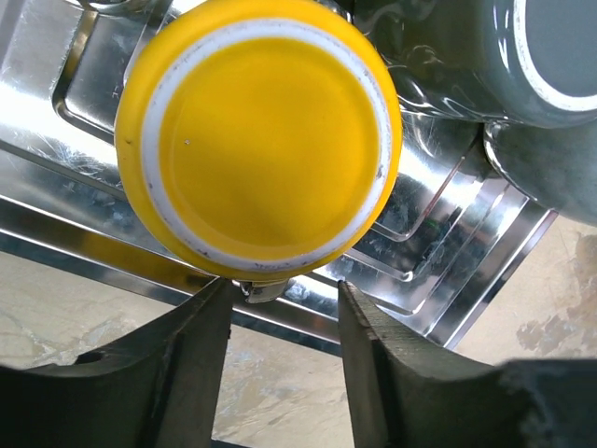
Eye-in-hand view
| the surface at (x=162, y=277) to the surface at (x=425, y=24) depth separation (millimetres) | 70 |
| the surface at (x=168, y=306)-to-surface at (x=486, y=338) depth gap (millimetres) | 88 |
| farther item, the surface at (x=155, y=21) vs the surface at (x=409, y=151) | surface at (x=409, y=151) |
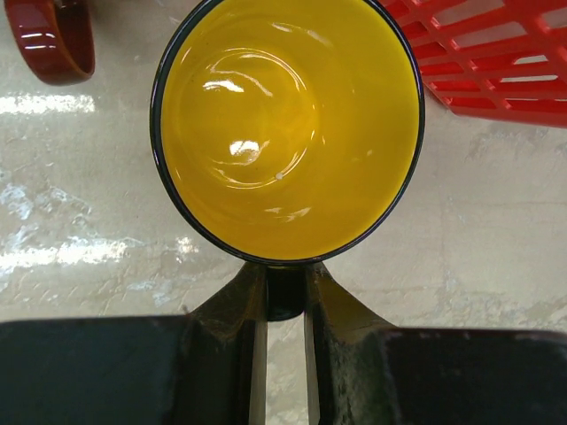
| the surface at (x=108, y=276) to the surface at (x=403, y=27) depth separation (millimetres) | 35 |
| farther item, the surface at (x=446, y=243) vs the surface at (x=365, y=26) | surface at (x=446, y=243) |
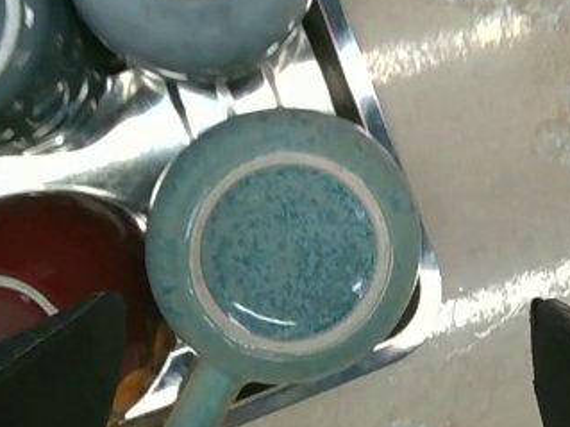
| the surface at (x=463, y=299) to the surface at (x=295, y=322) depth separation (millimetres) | 89 |
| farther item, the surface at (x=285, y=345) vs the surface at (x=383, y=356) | surface at (x=383, y=356) |
